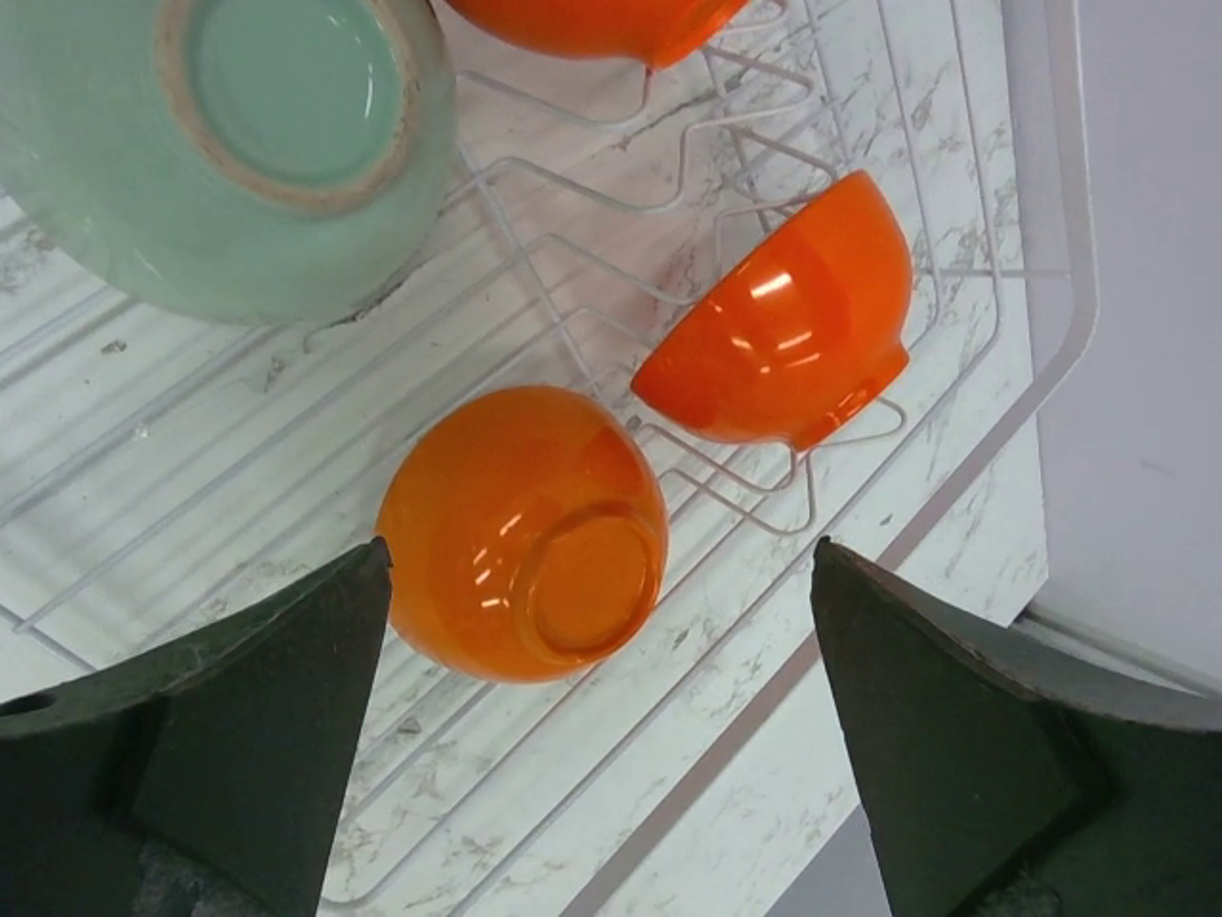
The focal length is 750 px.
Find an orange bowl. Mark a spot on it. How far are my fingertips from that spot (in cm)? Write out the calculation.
Where the fingertips would meet: pixel (598, 565), depth ≈ 14.9 cm
Orange bowl: pixel (791, 344), depth ≈ 23.0 cm
Forward = object depth − fingertip depth = 23.0 − 14.9 = 8.1 cm
Right of the fingertips ≈ 5.8 cm
Down from the fingertips ≈ -5.6 cm
Distance = √(forward² + right² + down²) = √(8.1² + 5.8² + (-5.6)²) = 11.4 cm
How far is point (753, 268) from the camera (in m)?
0.219
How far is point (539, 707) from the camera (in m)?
0.359
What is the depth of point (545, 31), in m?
0.191
